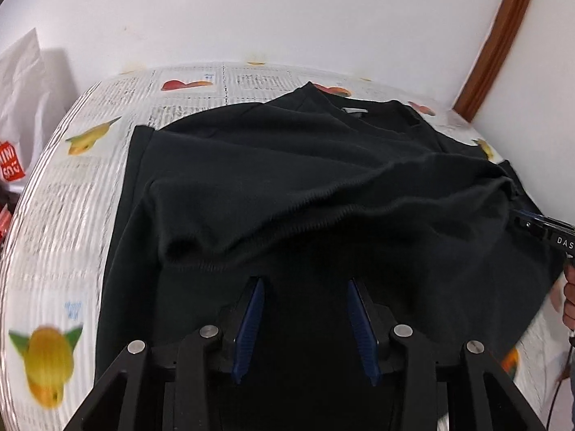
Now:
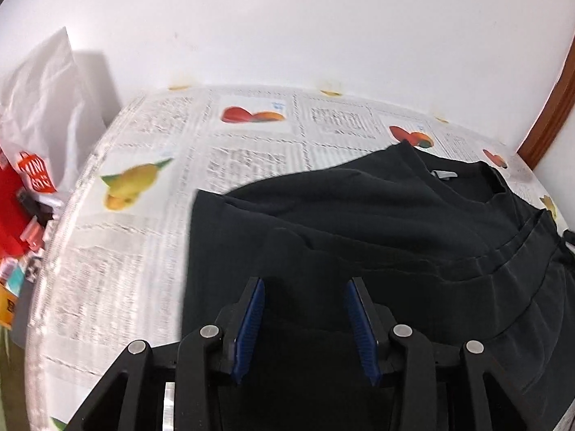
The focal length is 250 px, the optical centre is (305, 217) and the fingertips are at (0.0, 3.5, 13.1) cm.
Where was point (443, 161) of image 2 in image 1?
[353, 101]
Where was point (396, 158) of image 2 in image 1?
[301, 96]
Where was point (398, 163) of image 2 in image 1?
[303, 100]
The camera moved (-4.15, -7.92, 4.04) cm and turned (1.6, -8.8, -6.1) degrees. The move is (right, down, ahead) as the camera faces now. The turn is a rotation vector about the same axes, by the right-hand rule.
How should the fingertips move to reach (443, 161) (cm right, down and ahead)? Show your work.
Same point in image 1: (353, 101)
Lens distortion: too large to triangulate
Depth ~ 28.4 cm
Right of the camera ~ 18.0 cm
Down from the camera ~ -7.3 cm
From the fingertips = (right, down, depth) - fingertips = (18.0, -7.3, 28.4) - (0.0, 3.5, 13.1) = (18.0, -10.8, 15.3) cm
Between the fingers? no
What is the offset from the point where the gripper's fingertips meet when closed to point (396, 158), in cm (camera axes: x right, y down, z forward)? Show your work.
Same point in image 1: (301, 96)
Lens distortion: too large to triangulate
Depth ~ 25.2 cm
Right of the camera ~ 9.8 cm
Down from the camera ~ -6.4 cm
From the fingertips = (right, down, depth) - fingertips = (9.8, -6.4, 25.2) - (0.0, 3.5, 13.1) = (9.8, -9.9, 12.1) cm
Between the fingers? no
